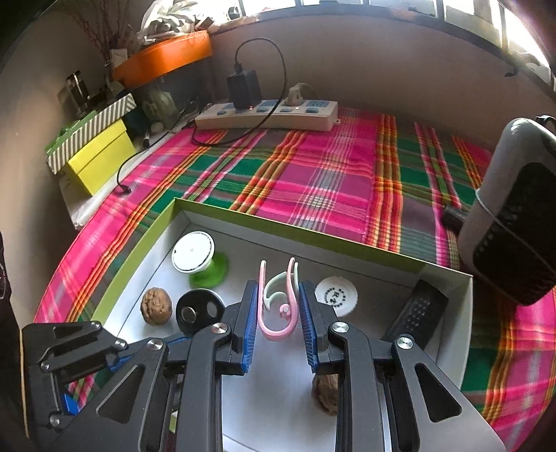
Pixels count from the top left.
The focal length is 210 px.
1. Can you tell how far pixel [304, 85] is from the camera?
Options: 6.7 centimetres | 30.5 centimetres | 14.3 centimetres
30.5 centimetres
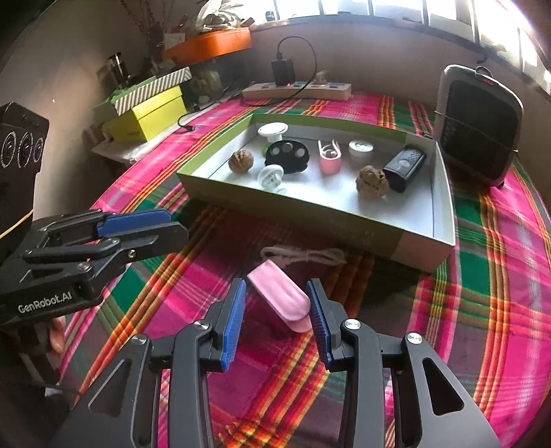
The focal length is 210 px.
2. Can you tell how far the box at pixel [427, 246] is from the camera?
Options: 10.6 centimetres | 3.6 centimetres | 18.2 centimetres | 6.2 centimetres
10.6 centimetres
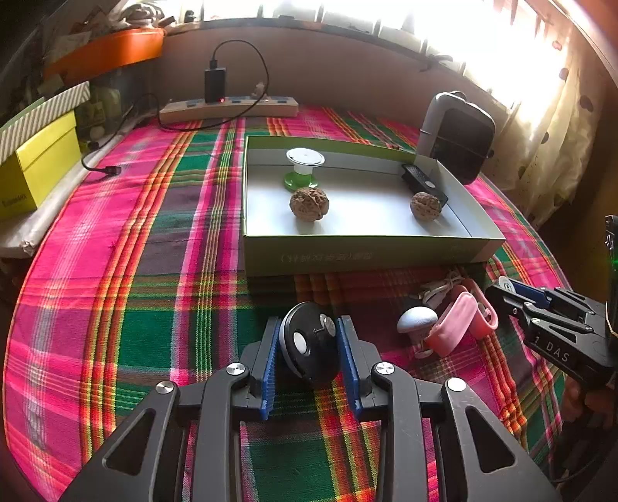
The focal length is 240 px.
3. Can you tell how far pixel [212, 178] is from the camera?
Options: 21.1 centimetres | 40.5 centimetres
21.1 centimetres
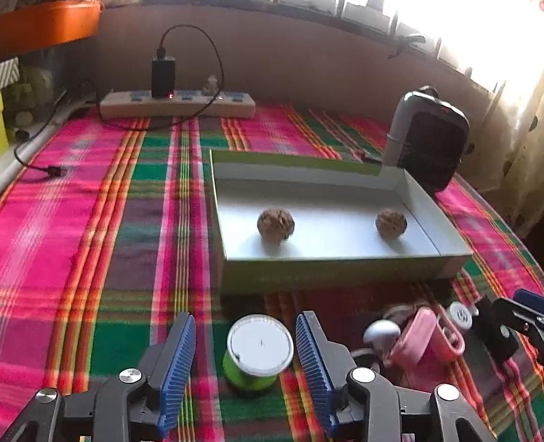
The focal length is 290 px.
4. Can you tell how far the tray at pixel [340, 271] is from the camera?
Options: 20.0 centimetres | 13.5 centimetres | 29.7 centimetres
20.0 centimetres
